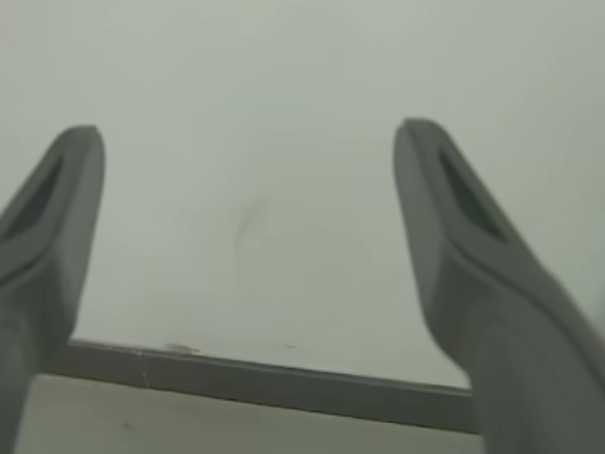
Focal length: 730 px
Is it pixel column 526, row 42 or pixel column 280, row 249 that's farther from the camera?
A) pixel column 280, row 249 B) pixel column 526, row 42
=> A
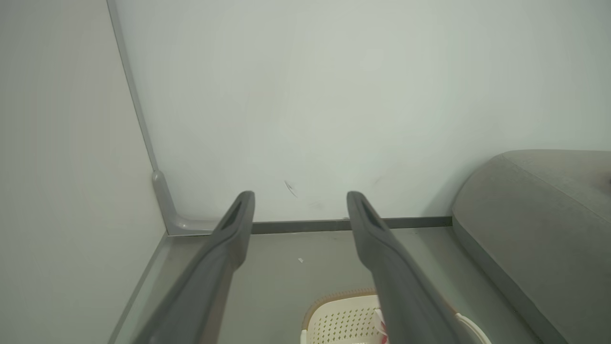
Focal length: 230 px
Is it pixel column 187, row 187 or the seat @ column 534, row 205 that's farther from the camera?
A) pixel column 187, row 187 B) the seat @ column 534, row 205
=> A
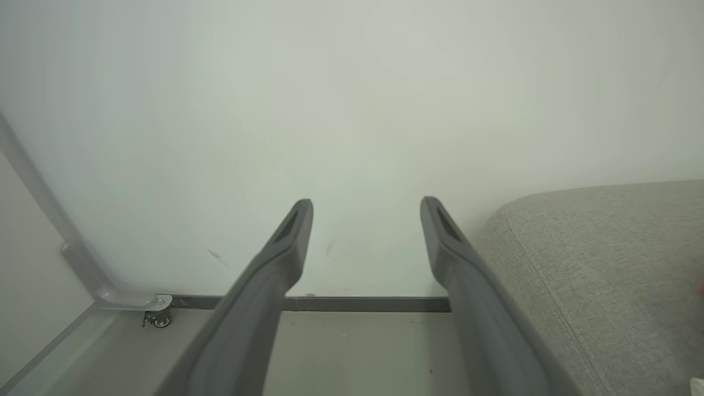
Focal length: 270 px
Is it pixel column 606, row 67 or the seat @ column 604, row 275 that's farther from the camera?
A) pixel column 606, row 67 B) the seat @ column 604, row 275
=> A
